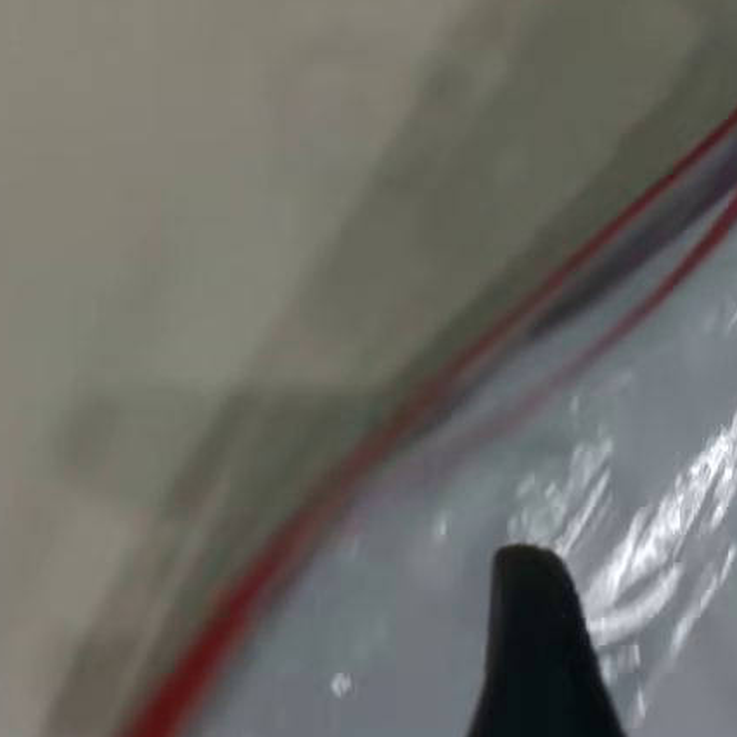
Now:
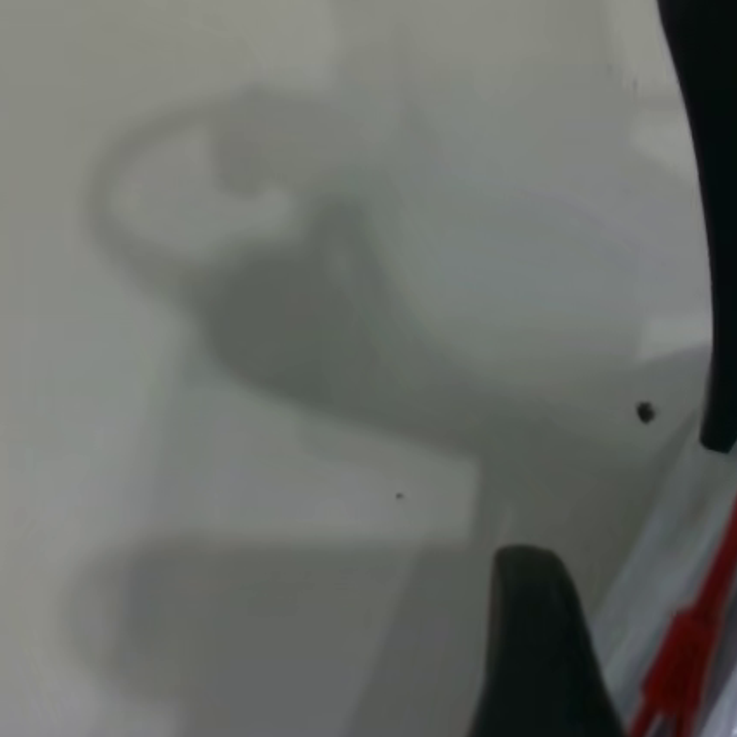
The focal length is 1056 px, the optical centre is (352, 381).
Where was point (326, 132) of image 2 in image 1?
out of view
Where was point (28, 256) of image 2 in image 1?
out of view
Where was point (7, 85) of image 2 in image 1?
out of view
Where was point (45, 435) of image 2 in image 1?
[332, 91]
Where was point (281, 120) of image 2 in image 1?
out of view
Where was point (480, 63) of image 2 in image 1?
out of view
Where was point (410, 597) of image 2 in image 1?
[575, 277]
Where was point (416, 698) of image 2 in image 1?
[562, 348]
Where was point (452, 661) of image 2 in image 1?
[595, 330]
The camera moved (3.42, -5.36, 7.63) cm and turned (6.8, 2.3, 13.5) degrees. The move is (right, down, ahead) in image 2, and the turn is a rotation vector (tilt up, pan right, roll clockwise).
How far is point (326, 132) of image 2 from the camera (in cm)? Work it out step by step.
In image 1: out of view, so can't triangulate
Estimated depth ≈ 25.3 cm
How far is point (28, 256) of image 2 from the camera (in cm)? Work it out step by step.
In image 1: out of view, so can't triangulate
Estimated depth ≈ 24.2 cm
